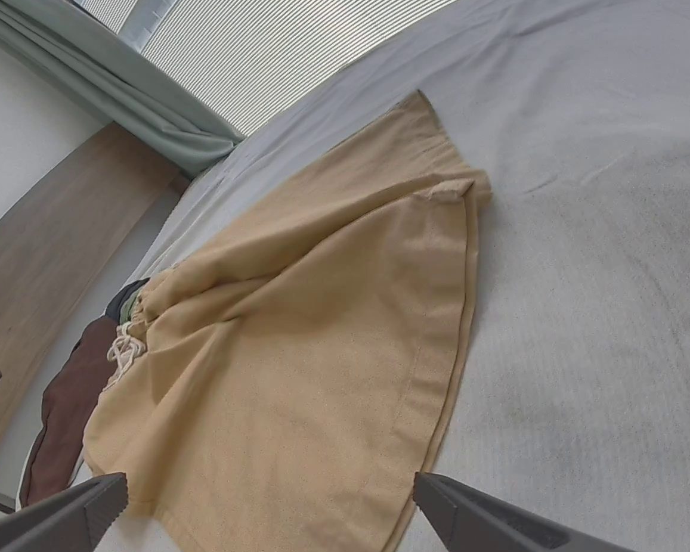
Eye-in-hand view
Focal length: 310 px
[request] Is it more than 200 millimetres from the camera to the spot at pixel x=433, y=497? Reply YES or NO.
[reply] NO
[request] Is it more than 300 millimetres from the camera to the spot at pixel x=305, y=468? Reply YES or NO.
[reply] NO
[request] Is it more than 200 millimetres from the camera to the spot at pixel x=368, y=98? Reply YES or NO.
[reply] YES
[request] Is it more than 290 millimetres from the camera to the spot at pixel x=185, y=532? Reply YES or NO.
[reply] NO
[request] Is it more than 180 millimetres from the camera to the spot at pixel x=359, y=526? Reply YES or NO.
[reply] NO
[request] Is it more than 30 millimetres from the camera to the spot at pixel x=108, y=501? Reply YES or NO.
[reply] YES
